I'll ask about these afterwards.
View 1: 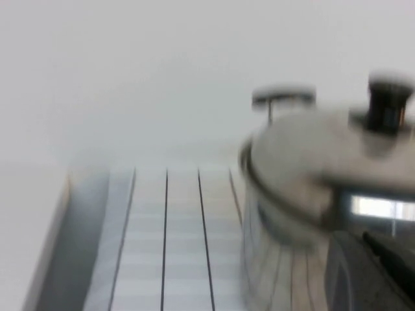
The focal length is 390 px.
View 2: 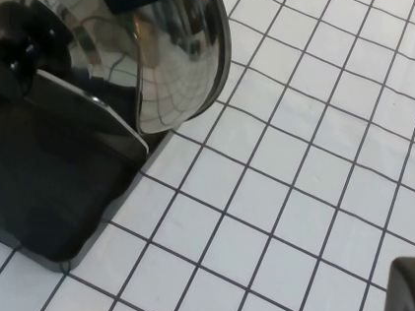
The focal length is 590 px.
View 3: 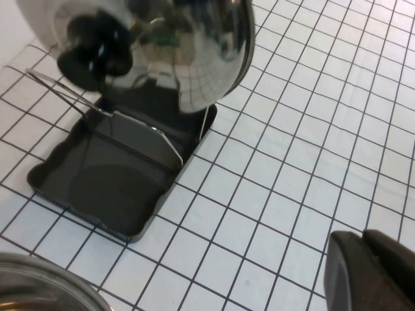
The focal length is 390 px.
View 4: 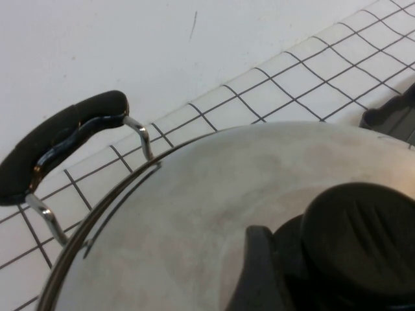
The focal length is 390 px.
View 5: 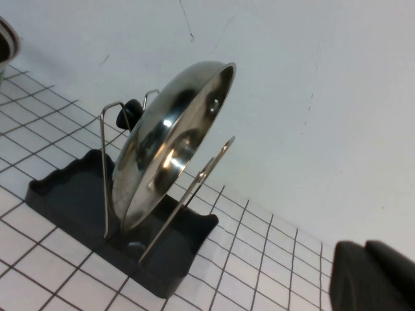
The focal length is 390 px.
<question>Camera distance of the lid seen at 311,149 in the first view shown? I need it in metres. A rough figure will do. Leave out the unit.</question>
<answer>0.30</answer>
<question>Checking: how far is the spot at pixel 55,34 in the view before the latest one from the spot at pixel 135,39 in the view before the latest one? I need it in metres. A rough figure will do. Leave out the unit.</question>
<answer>0.07</answer>
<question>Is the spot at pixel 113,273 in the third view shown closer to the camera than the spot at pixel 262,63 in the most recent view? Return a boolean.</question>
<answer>True</answer>
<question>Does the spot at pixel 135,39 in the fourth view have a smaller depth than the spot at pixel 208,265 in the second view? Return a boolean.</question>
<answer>True</answer>
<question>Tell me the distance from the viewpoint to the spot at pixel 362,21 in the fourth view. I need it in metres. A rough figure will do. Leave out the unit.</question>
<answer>0.54</answer>
